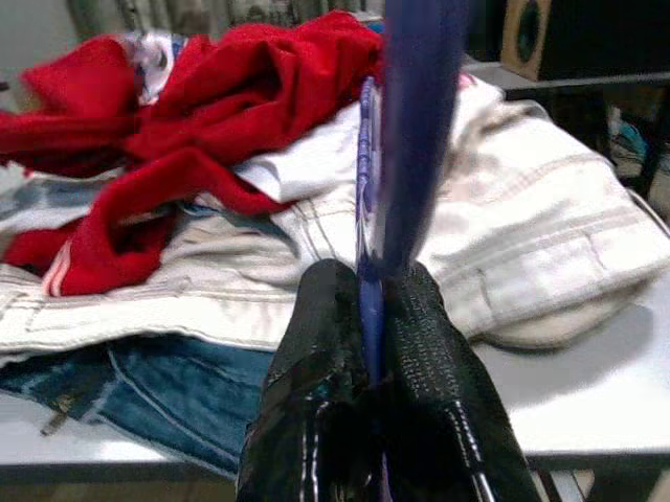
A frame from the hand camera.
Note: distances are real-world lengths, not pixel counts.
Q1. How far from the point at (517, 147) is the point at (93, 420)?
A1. The 3D distance between the point at (93, 420) and the point at (517, 147) comes to 25.9 centimetres.

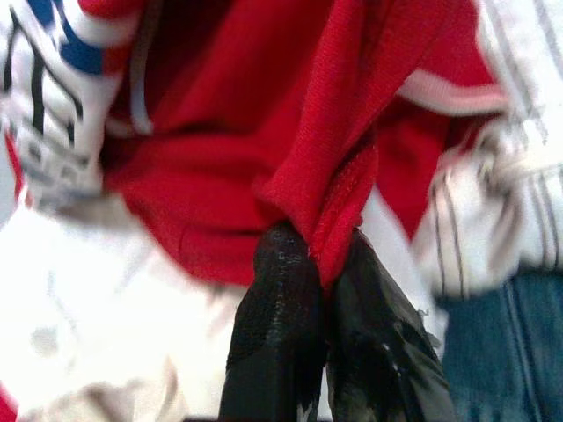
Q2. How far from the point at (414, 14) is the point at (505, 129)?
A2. The 3D distance between the point at (505, 129) and the point at (414, 14) comes to 10.2 centimetres.

